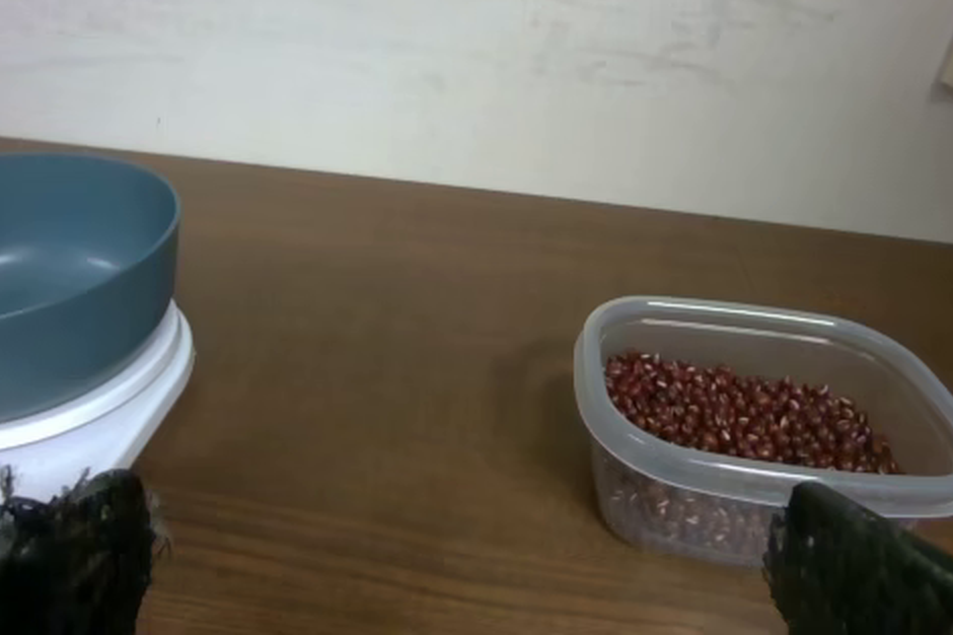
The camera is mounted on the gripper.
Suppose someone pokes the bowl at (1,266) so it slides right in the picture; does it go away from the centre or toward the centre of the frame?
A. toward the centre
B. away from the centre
A
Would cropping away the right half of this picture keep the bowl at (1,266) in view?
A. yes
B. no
A
